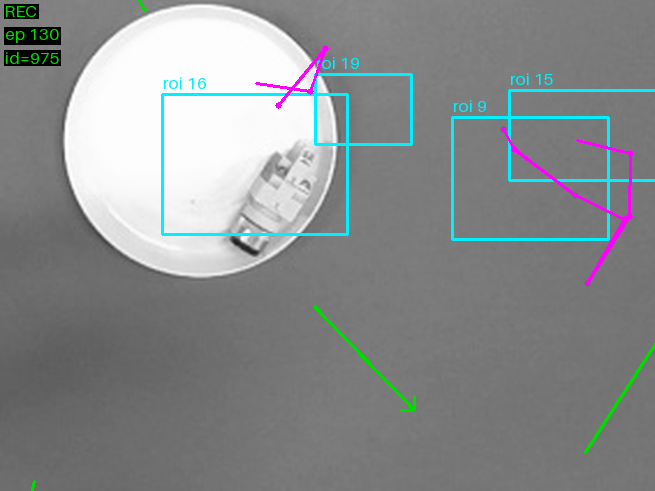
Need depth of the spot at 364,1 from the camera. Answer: 0.615 m
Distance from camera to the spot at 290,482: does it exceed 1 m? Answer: no
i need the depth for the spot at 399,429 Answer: 0.680 m
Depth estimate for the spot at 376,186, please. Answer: 0.642 m
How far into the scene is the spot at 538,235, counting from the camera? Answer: 0.666 m
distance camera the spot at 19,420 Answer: 0.635 m
